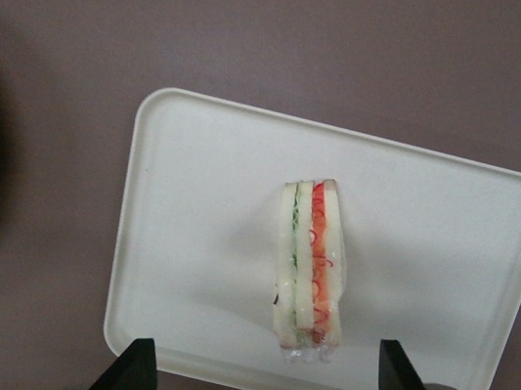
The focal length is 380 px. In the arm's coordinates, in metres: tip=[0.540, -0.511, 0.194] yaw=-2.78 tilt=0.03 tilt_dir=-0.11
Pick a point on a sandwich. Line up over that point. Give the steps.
Sandwich: at (310, 266)
Where the gripper would land: (287, 264)
Offset right in the image ~ 0.017 m
Offset up in the image ~ 0.000 m
Image right, in the arm's axes = (cos(yaw), sin(yaw)) = (cos(-2.78), sin(-2.78)) = (-0.935, -0.354)
Image up, in the arm's axes = (-sin(yaw), cos(yaw)) = (0.354, -0.935)
Move = offset right * image right + offset up * image up = 0.017 * (-0.935, -0.354) + 0.000 * (0.354, -0.935) = (-0.016, -0.006) m
New position = tip + move = (0.540, -0.511) + (-0.016, -0.006) = (0.524, -0.517) m
Distance to move = sqrt((-0.016)**2 + (-0.006)**2) = 0.017 m
Lined up before the move (within 0.02 m)? 0.017 < 0.02, so yes
